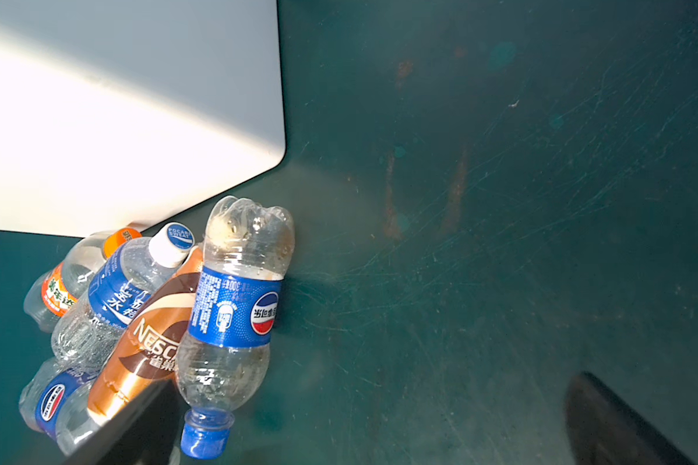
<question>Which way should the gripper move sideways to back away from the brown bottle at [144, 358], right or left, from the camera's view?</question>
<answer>Right</answer>
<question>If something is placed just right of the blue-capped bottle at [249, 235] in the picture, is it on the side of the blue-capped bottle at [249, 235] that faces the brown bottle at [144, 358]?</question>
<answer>No</answer>
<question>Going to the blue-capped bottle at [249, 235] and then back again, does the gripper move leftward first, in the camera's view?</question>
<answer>Yes</answer>
